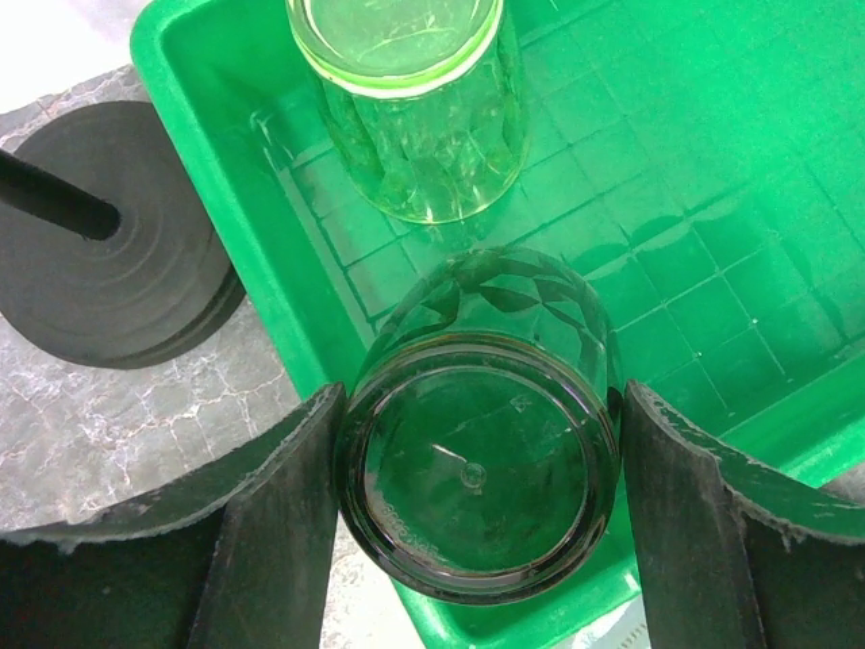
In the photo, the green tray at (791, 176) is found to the right of the gripper.
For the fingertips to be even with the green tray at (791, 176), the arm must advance 12.3 centimeters.
